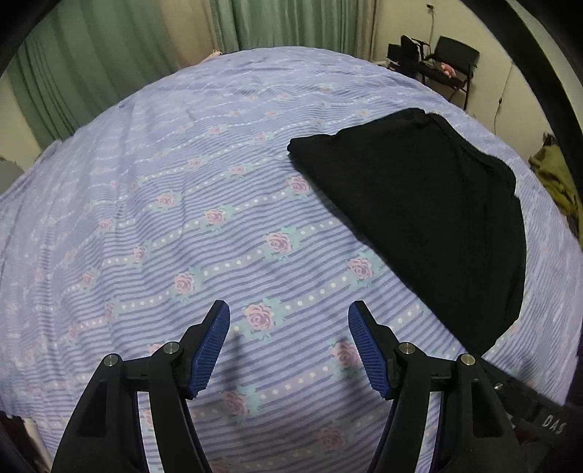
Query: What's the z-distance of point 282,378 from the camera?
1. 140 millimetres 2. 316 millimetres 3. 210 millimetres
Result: 1
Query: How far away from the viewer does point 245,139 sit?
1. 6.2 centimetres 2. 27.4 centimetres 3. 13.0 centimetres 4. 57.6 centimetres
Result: 2
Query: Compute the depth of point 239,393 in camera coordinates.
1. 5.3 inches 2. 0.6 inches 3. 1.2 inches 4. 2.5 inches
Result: 1
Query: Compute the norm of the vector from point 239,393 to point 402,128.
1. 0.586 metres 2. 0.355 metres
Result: 2
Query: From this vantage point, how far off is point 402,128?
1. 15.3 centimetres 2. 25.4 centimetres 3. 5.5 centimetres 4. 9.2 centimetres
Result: 2
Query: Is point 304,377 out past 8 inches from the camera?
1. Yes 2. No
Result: 2
